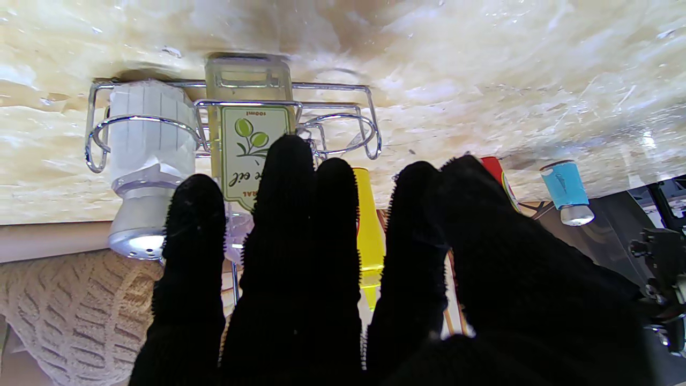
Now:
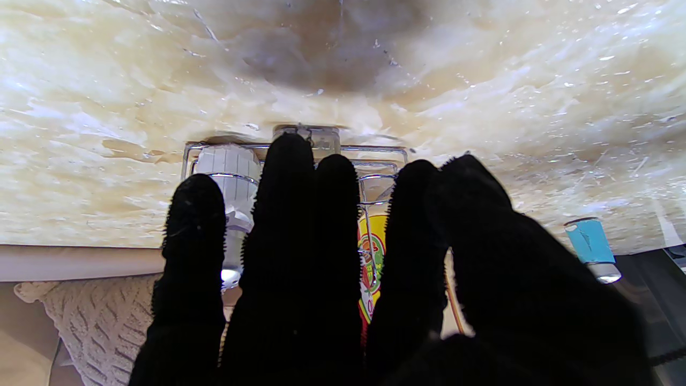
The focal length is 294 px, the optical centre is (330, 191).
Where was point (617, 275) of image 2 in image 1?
[590, 217]
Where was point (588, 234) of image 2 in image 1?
[564, 177]
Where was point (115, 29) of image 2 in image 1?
out of view
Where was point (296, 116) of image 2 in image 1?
[228, 37]
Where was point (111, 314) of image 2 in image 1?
[65, 294]
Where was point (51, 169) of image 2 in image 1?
out of view
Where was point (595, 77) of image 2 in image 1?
out of view
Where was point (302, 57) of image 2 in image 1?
out of view
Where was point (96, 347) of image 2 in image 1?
[51, 330]
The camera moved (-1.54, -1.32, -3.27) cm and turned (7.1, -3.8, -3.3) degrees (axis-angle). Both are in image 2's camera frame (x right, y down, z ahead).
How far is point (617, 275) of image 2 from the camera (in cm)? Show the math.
Same point in image 1: (590, 217)
Lens distortion: small
With the camera's turn undone = (590, 217) rotated by (-7.1, 3.8, 3.3) degrees = (630, 274)
Shift in x = 630 - 617 = 13 px
Pixels from centre = 630 - 330 = 300 px
Depth = (focal length * move right - pixels from centre * move ahead) / shift = (294 * (-1.54) - 300 * (-3.27)) / 13 = (-452.76 - (-981)) / 13 = 528.24 / 13 = 40.6 cm
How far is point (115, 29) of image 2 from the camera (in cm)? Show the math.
Same point in image 1: out of view, so can't triangulate
Depth by eye ~ 12.9 cm
